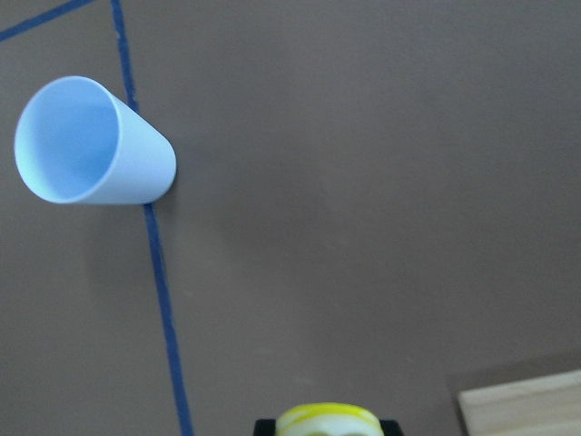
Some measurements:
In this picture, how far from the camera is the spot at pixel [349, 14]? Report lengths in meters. 0.303
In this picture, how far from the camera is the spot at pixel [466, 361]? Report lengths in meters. 0.263
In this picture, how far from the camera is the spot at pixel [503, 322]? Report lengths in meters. 0.260
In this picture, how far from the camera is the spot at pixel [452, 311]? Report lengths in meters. 0.268
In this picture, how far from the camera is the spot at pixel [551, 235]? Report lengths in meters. 0.258
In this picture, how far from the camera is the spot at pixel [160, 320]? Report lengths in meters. 0.317
